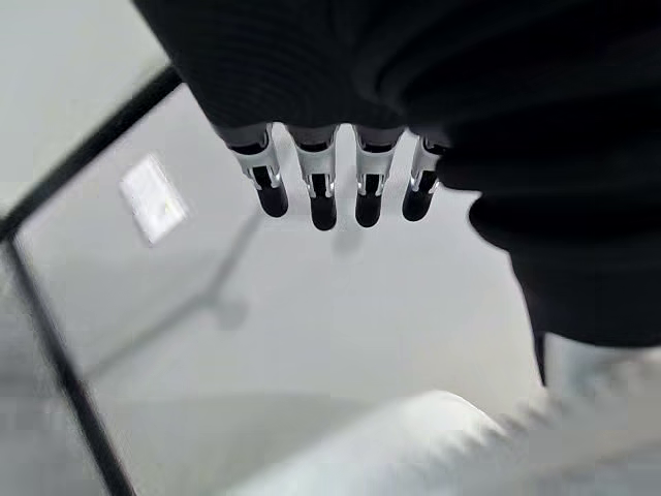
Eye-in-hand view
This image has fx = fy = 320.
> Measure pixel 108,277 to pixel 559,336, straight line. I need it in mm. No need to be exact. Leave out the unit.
752
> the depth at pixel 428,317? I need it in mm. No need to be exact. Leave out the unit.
464
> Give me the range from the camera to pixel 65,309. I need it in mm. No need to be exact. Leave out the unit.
662
